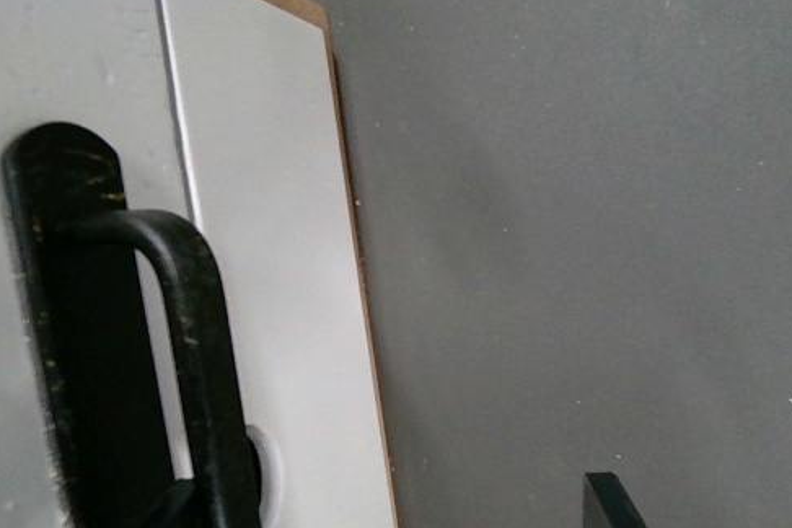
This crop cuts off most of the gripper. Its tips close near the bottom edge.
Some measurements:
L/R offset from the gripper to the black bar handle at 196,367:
left by 44 millimeters
